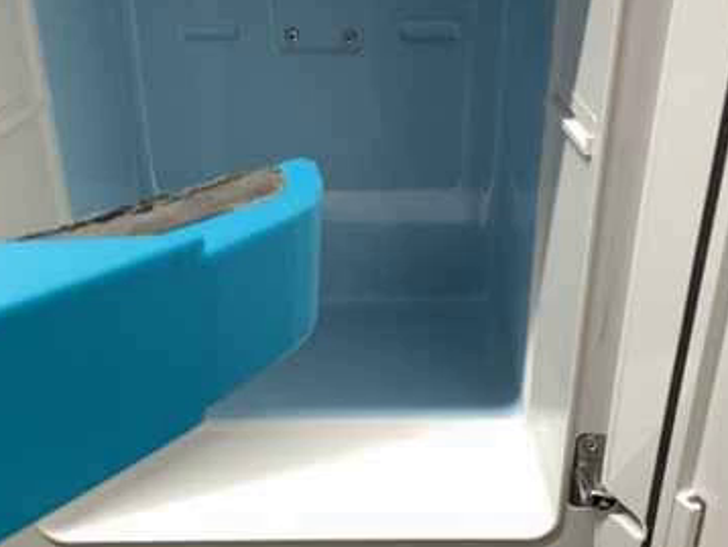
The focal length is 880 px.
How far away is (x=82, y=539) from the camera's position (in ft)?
1.202

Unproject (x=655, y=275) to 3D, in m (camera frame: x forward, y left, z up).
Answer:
(0.287, -0.095, -0.001)

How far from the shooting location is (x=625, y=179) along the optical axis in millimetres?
292

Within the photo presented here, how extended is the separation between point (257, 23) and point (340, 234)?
127 millimetres

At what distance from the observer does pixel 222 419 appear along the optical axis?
1.433 feet

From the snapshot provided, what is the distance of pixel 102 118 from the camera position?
0.447 meters

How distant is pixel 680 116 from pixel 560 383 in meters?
0.121

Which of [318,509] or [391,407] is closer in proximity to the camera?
[318,509]

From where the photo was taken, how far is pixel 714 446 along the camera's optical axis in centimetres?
27.9

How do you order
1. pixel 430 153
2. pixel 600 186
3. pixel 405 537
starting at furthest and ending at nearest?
pixel 430 153
pixel 405 537
pixel 600 186

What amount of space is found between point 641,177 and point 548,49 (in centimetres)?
10.9

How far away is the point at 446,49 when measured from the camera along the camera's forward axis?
484 millimetres

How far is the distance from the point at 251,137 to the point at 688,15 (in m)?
0.293

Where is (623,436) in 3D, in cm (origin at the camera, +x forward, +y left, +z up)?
(31.6, -9.4, -5.9)

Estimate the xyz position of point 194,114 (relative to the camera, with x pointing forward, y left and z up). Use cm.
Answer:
(50.0, 9.4, 8.8)

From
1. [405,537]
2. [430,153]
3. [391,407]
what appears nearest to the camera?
[405,537]

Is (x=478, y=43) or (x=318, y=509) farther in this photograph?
(x=478, y=43)

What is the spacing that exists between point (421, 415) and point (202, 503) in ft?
0.378

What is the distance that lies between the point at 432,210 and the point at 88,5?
0.212 m

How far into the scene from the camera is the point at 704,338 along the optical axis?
269 mm

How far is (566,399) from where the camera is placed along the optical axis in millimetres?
338

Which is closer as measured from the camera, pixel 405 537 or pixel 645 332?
pixel 645 332

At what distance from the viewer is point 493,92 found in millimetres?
490
